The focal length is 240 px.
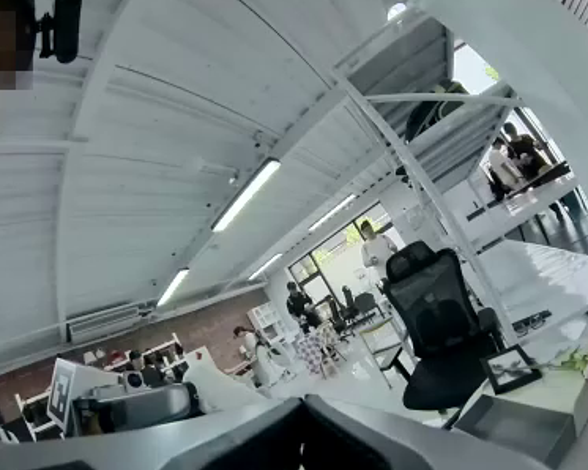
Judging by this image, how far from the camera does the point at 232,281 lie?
16.755 ft

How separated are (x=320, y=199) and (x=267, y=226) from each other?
1148 mm

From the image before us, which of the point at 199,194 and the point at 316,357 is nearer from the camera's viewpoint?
the point at 199,194

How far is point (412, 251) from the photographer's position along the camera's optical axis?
4.577ft

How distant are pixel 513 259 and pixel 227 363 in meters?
4.874

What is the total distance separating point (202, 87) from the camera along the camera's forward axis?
5.862ft

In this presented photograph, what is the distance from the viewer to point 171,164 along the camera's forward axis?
7.577ft

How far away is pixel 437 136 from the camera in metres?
0.853

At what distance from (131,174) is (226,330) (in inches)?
143.55

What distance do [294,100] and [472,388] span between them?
2.751 metres

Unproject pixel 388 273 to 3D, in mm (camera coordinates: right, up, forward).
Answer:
(628, -244, 1492)

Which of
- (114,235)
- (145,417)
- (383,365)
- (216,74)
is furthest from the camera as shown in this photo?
(114,235)

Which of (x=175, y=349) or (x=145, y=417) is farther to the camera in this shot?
(x=175, y=349)

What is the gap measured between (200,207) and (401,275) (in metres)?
2.696

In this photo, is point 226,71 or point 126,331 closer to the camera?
point 226,71

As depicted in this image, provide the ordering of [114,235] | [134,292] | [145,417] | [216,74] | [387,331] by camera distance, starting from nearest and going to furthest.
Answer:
[145,417] → [216,74] → [387,331] → [114,235] → [134,292]

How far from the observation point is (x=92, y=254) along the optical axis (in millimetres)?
2588

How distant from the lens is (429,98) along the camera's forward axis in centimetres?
75.7

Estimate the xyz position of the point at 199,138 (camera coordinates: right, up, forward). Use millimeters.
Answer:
(-909, 956, 2235)

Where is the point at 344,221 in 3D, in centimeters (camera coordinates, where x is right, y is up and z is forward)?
(104.1, 29.3, 491.5)

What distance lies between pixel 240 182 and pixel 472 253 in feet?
9.512

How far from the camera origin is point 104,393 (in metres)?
0.164

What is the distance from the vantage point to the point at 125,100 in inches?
59.40
